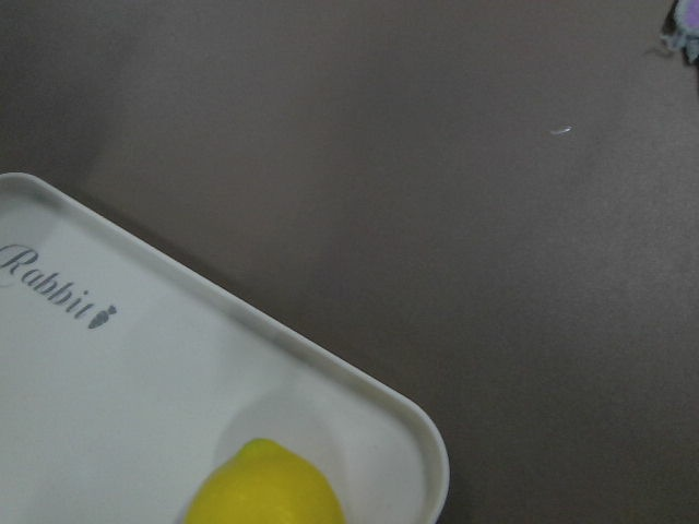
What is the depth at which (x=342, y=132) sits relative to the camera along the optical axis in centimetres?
28.4

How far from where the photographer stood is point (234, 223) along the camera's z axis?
0.908 ft

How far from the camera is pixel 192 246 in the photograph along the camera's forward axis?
27.5 cm

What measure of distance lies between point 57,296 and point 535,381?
252mm

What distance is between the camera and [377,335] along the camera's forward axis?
25.0 centimetres

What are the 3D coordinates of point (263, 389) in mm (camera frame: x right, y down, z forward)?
(-43, 63, 249)

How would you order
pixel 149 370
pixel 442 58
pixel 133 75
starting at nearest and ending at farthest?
pixel 149 370
pixel 442 58
pixel 133 75

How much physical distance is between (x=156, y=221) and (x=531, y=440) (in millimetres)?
223

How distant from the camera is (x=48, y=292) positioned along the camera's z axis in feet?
0.90

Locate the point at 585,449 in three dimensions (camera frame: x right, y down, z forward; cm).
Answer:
(10.6, 8.5, 22.7)

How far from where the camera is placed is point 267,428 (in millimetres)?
243

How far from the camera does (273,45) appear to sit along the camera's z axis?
12.08 inches

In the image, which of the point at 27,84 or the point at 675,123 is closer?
the point at 675,123

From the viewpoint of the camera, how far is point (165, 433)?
246mm

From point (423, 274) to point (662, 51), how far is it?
0.607ft

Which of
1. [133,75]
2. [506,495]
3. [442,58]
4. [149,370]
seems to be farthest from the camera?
[133,75]

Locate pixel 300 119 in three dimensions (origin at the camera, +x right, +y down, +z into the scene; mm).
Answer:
(-29, -81, 290)

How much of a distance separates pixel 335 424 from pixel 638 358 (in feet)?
0.47

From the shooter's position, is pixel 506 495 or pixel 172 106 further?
pixel 172 106

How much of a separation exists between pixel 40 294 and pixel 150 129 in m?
0.11

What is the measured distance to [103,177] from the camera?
29.4cm

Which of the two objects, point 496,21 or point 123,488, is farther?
point 496,21

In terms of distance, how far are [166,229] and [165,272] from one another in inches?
1.01
